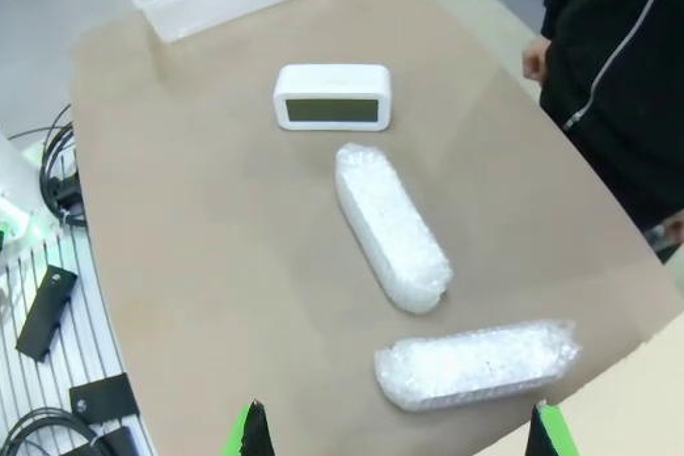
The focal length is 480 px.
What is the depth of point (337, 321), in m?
0.475
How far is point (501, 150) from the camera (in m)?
0.559
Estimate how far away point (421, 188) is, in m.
0.536
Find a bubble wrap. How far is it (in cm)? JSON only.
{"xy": [406, 260], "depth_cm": 41.9}
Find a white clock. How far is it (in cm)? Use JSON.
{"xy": [316, 96], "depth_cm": 51.0}
